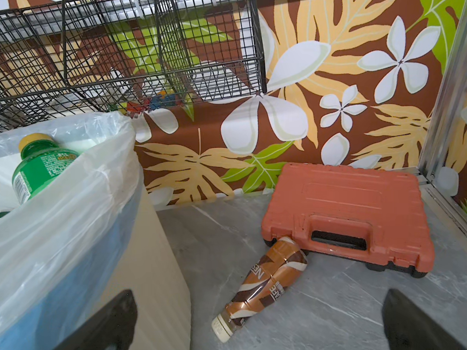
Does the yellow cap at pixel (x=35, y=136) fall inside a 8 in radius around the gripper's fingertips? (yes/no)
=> No
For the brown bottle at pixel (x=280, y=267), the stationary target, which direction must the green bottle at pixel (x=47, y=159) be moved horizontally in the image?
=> Right
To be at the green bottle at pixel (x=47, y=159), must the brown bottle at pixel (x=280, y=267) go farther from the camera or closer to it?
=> Closer
